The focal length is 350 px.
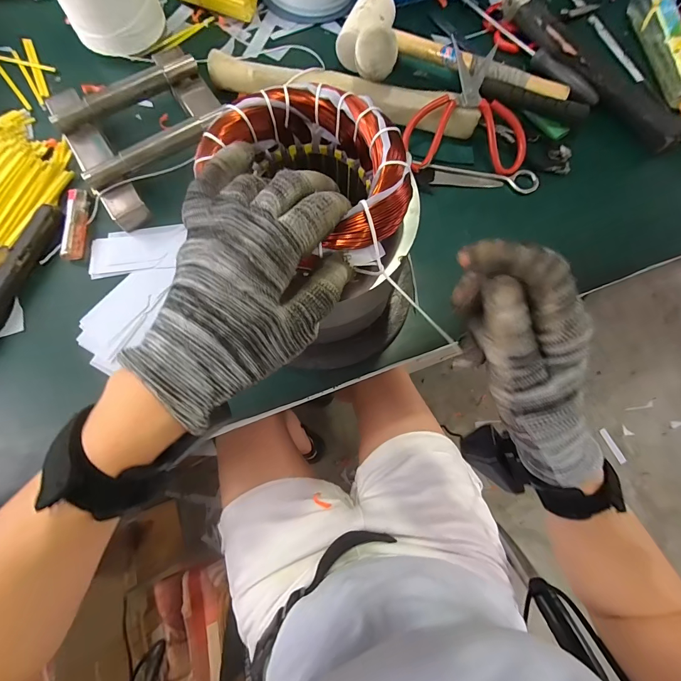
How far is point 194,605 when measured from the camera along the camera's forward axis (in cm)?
49.8

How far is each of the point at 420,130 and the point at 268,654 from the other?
63.1cm

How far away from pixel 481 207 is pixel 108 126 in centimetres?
46.8

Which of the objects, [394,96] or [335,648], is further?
[394,96]

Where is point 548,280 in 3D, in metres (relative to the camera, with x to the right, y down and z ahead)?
(0.102, -0.029, 0.172)

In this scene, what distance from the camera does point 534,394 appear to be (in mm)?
194

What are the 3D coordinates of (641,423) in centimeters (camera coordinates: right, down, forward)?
(92.2, 25.5, 106.8)

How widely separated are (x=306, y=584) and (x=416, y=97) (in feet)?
1.99

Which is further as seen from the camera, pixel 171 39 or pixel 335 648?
pixel 171 39

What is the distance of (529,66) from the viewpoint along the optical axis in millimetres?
459

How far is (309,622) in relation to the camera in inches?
14.25

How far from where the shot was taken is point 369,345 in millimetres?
363

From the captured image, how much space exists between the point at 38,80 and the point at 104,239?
0.864 ft

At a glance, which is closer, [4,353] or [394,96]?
[4,353]

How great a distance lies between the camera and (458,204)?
16.84 inches

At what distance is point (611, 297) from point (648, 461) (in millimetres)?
560

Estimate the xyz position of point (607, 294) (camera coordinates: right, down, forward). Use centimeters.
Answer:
(96.1, -16.6, 125.2)

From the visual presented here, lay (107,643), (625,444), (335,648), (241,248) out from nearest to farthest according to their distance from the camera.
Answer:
1. (241,248)
2. (335,648)
3. (107,643)
4. (625,444)

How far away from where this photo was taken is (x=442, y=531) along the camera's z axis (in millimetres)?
460

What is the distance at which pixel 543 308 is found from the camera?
7.10 inches

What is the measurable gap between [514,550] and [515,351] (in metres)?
0.45

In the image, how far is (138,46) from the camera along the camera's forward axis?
0.46 m

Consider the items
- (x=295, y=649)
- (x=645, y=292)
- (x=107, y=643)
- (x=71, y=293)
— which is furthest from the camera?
(x=645, y=292)
